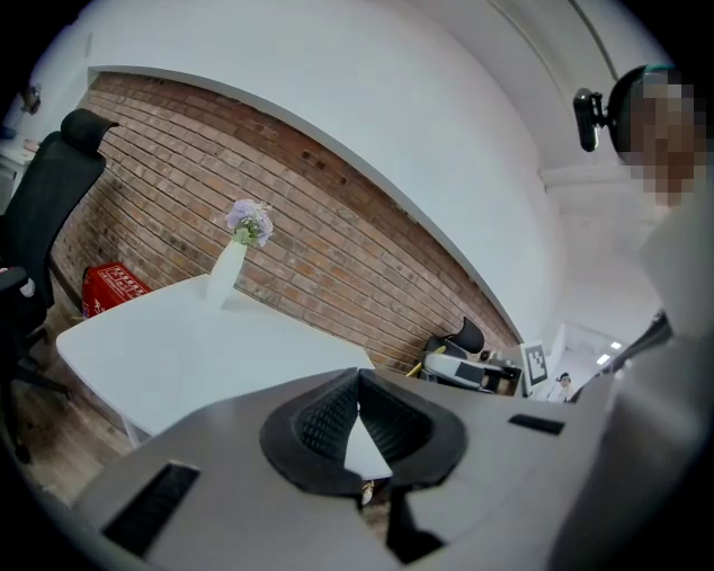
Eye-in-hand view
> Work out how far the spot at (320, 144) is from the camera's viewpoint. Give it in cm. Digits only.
60.4
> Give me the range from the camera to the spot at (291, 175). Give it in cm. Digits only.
60.5
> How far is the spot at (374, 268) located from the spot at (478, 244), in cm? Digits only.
59.7
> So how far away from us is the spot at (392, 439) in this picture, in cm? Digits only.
7.3
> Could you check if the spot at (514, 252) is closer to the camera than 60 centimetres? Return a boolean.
False
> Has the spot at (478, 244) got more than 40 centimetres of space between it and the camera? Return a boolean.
True
